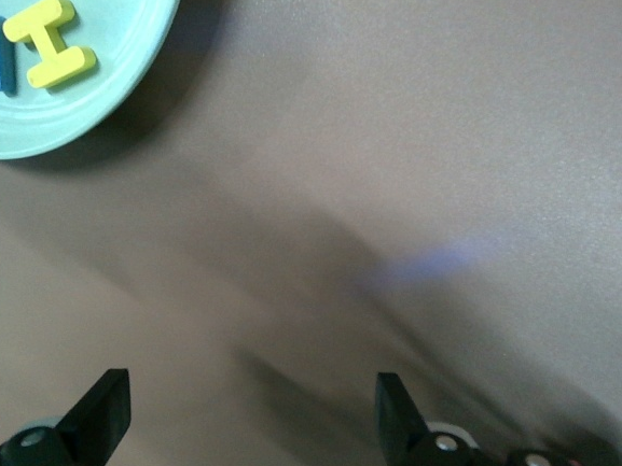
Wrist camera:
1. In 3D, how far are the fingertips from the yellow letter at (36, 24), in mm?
Around 177 millimeters, I'd say.
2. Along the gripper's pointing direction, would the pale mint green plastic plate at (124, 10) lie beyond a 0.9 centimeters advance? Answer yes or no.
Yes.
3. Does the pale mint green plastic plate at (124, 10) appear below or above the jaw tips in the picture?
The pale mint green plastic plate at (124, 10) appears above the jaw tips in the picture.
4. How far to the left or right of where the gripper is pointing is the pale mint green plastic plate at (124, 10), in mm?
Roughly 54 millimeters to the left.
